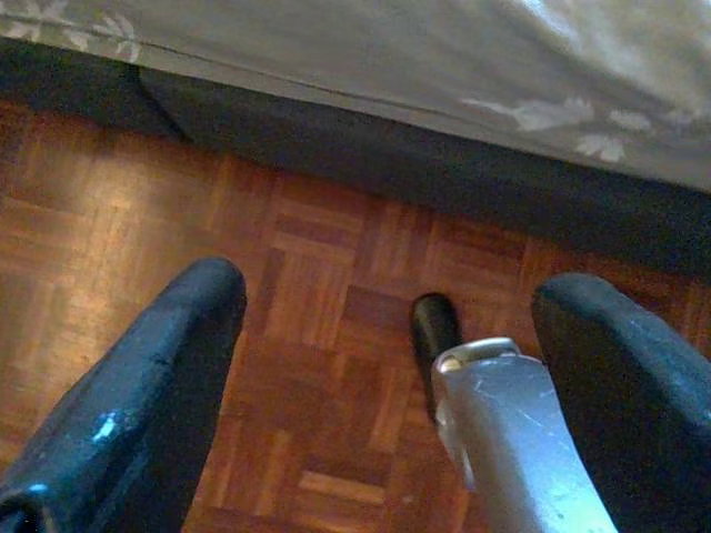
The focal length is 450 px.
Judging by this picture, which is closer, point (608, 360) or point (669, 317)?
point (608, 360)

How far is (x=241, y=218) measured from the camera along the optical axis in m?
0.650

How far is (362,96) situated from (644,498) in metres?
0.353

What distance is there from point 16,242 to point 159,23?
0.475 metres

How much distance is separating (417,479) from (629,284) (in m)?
0.435

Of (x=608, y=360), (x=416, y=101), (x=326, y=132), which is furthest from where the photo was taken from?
(x=326, y=132)

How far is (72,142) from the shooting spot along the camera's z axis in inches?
25.25

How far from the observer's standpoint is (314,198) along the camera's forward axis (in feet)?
2.149

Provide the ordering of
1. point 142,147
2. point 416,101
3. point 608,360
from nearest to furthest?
point 608,360 < point 416,101 < point 142,147

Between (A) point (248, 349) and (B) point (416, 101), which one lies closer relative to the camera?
(B) point (416, 101)

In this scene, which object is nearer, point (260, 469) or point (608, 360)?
point (608, 360)

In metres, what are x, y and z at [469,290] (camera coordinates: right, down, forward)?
(0.169, 0.039, 0.666)

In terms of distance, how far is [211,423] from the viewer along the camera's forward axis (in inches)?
3.25

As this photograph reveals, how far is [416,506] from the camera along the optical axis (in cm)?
65.7

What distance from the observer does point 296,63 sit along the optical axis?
0.347 m

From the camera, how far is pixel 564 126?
13.89 inches

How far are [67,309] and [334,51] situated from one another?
1.813 ft

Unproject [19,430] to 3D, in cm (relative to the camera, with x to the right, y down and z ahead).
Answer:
(-47.6, 23.5, 62.9)

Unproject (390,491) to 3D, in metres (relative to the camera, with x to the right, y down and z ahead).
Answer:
(0.051, 0.335, 0.656)

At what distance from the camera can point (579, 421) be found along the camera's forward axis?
85 mm

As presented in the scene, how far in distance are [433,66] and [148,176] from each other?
485mm

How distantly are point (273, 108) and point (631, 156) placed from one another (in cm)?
31.4

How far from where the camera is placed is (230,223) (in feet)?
2.129
